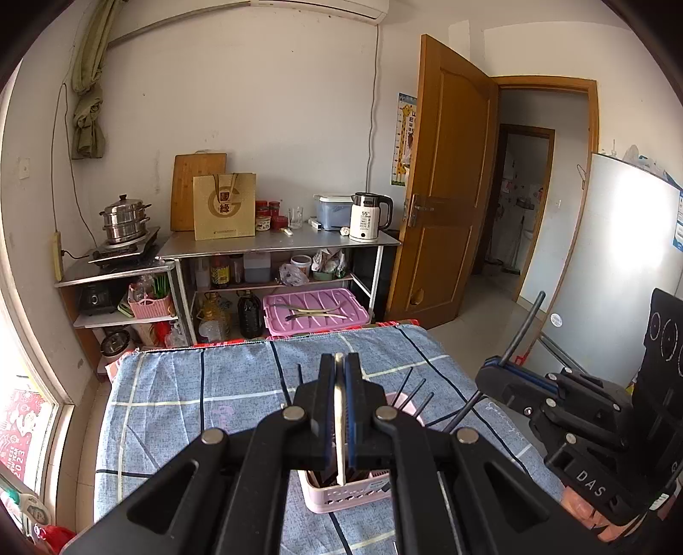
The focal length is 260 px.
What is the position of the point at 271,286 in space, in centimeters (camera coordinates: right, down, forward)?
(-38.5, -4.3, 149.9)

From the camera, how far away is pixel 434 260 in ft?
5.152

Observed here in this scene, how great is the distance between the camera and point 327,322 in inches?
52.29

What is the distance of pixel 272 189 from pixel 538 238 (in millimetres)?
2601

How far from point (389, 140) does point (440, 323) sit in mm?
1411

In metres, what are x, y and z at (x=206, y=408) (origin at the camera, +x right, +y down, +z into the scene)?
(-0.235, 0.206, 0.397)

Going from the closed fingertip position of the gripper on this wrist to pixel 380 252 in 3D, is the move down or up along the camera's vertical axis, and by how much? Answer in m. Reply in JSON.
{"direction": "up", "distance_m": 0.246}

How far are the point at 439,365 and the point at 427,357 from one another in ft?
0.120

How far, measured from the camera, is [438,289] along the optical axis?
174.2 centimetres

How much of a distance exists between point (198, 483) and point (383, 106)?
186.5cm

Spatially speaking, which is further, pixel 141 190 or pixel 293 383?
pixel 141 190

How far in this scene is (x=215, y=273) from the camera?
54.00 inches

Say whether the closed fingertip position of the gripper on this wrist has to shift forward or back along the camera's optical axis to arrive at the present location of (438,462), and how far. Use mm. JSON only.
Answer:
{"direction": "back", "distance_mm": 67}

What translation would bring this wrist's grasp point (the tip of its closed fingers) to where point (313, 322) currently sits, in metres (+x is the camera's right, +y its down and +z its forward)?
(-0.120, 0.109, 1.189)

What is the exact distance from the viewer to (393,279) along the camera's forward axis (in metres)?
1.497

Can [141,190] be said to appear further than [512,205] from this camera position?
No

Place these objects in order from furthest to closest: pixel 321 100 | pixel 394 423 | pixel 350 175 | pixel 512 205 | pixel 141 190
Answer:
1. pixel 512 205
2. pixel 350 175
3. pixel 321 100
4. pixel 141 190
5. pixel 394 423

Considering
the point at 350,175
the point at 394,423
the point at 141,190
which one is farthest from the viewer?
the point at 350,175

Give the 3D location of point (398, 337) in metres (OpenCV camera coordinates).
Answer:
(0.154, 0.110, 0.650)

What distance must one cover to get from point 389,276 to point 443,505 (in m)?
1.504

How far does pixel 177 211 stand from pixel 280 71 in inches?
39.35

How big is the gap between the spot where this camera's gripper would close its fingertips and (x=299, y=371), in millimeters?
380

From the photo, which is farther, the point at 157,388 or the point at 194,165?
the point at 194,165

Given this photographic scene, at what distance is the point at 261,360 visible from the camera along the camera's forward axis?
20.56 inches

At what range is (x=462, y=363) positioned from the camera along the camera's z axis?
158.2 cm

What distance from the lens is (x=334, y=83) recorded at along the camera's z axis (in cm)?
120.8

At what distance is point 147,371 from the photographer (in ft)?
1.433
